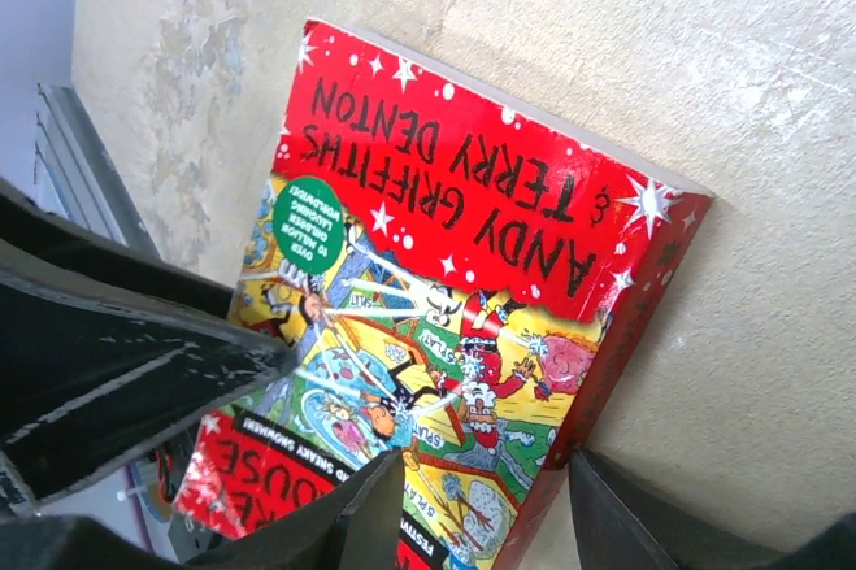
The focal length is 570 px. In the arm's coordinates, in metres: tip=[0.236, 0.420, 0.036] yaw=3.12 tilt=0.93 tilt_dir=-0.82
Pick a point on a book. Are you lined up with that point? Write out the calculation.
Book: pixel (470, 239)
Going straight down, the gripper lands at: (490, 455)
Error right in the picture ≈ -0.003 m
Error up in the picture ≈ 0.056 m
Picture right, in the arm's axes = (cos(yaw), sin(yaw)) = (cos(3.12), sin(3.12)) = (-1.000, 0.022)
Picture up, in the arm's axes = (-sin(yaw), cos(yaw)) = (-0.022, -1.000)
Move = error right × picture right + error up × picture up = -0.003 × (-1.000, 0.022) + 0.056 × (-0.022, -1.000) = (0.002, -0.056) m
Target = tip + move = (0.236, 0.420) + (0.002, -0.056) = (0.238, 0.364) m
Length of the move = √(0.002² + (-0.056)²) = 0.056 m
Lined up (within 0.02 m)? 0.056 ≥ 0.02, so no
